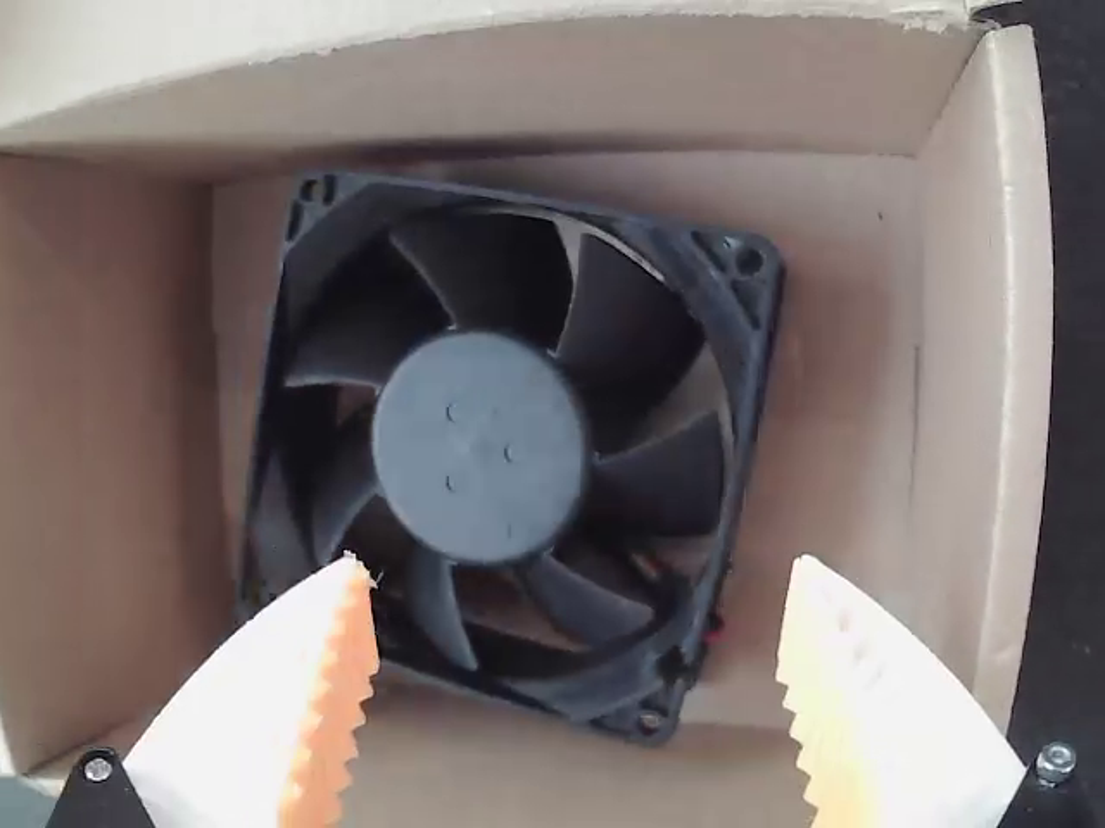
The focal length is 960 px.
(1) i want the box at (x=865, y=133) where the fan at (x=480, y=352) is. how far left/right, up/down and forward/back in camera terms?
[1] 69 millimetres to the right, then 40 millimetres up, then 13 millimetres forward [2] 69 millimetres to the right, then 40 millimetres down, then 13 millimetres forward [3] 69 millimetres to the left, then 40 millimetres down, then 13 millimetres forward [4] 69 millimetres to the left, then 40 millimetres up, then 13 millimetres forward
Solution: [3]
(2) Is the fan wider than 180 millimetres in width?
[1] Yes [2] No
Solution: [2]
